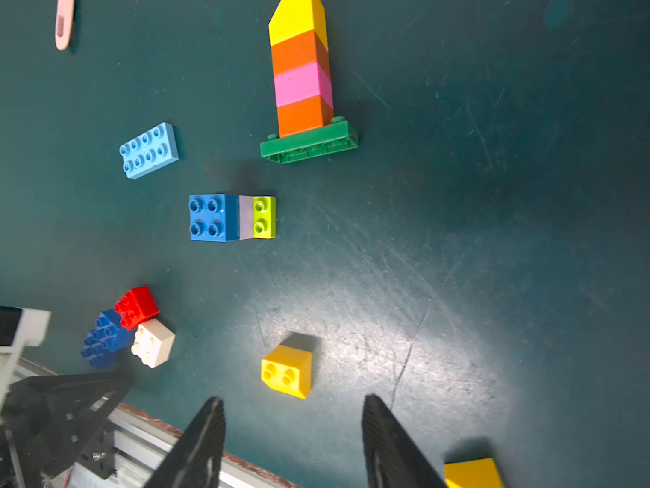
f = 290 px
### Set the gripper width for the blue brick near (149, 152): how wide is it? Reply in plain English.
The width across the blue brick near (149, 152) works out to 1.4 in.

### How far does the camera sit from the blue brick near (149, 152)? Reply in plain English.
The distance between the lens and the blue brick near (149, 152) is 10.9 in.

